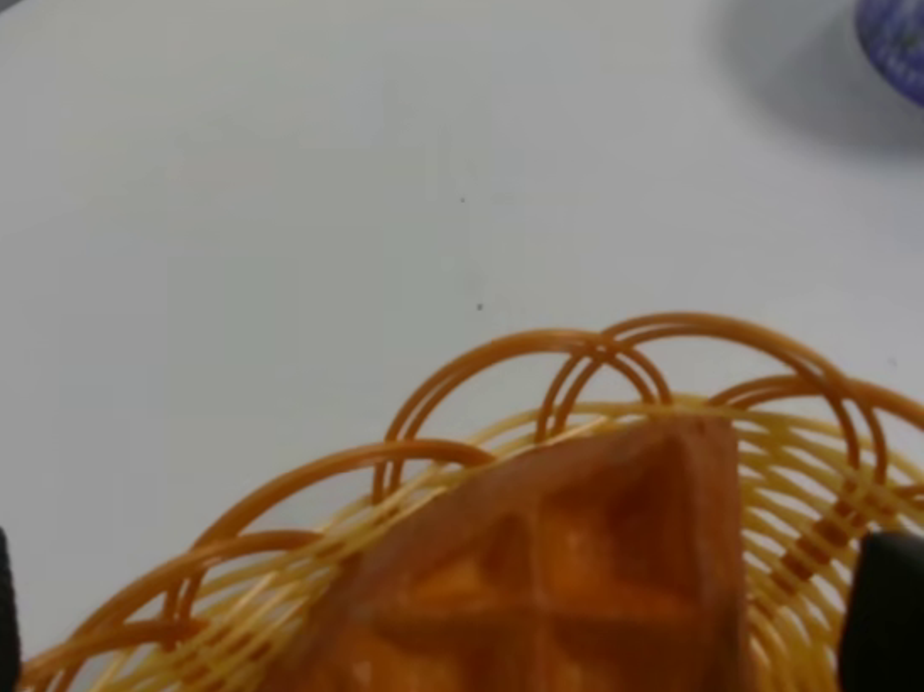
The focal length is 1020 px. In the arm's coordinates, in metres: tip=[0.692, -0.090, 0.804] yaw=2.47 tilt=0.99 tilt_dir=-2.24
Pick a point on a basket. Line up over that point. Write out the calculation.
Basket: pixel (519, 351)
Spot straight below the gripper: below the picture
Error right in the picture ≈ 0.026 m
Error up in the picture ≈ 0.083 m
Picture right, in the arm's axes = (cos(yaw), sin(yaw)) = (cos(2.47), sin(2.47)) = (-0.783, 0.622)
Picture up, in the arm's axes = (-sin(yaw), cos(yaw)) = (-0.622, -0.783)
Move = error right * picture right + error up * picture up = 0.026 * (-0.783, 0.622) + 0.083 * (-0.622, -0.783) = (-0.072, -0.049) m
Target = tip + move = (0.692, -0.090) + (-0.072, -0.049) = (0.620, -0.139) m
Length of the move = sqrt((-0.072)^2 + (-0.049)^2) = 0.087 m
Lined up to begin with (within 0.02 m)? 0.087 >= 0.02, so no
